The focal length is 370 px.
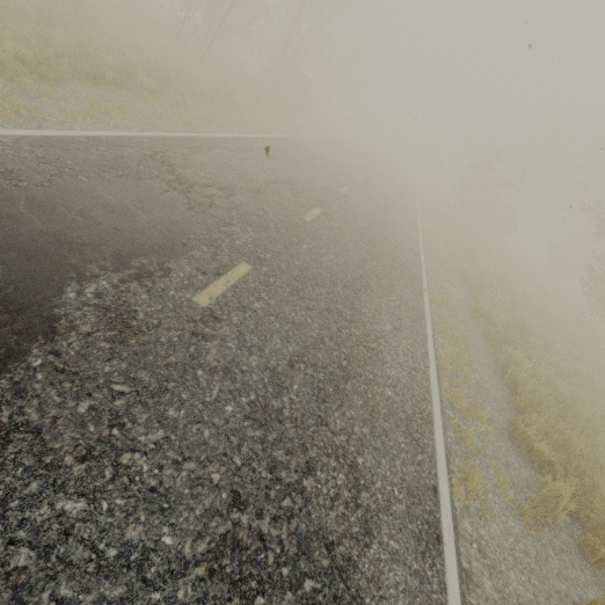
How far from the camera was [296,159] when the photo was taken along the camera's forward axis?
13.5 meters

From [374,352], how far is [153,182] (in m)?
4.53

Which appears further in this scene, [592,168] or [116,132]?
[592,168]

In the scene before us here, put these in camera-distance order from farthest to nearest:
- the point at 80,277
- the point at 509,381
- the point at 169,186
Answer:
the point at 509,381, the point at 169,186, the point at 80,277

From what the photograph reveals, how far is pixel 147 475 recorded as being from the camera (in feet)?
8.61

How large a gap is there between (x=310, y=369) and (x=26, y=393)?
9.11ft

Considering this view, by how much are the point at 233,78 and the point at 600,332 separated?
1050 inches

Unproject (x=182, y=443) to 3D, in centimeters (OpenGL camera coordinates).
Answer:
(-94, -112, -294)

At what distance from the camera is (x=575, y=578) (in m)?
4.51

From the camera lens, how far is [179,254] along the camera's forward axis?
4.93 meters

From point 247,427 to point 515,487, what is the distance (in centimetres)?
449

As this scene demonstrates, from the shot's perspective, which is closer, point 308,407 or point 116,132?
point 308,407

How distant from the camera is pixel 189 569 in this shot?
91.4 inches

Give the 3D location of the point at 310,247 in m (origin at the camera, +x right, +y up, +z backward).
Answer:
(0.17, 1.11, -7.56)

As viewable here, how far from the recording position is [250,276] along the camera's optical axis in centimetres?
545

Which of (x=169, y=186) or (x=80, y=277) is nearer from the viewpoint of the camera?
(x=80, y=277)

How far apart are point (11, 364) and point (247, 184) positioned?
260 inches

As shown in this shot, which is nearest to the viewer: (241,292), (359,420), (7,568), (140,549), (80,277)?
(7,568)

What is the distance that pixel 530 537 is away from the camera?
4.68 metres

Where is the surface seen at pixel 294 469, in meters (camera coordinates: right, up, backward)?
(-0.06, -1.51, -3.31)

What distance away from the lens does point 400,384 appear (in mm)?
5494

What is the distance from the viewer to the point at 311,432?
3.76 metres
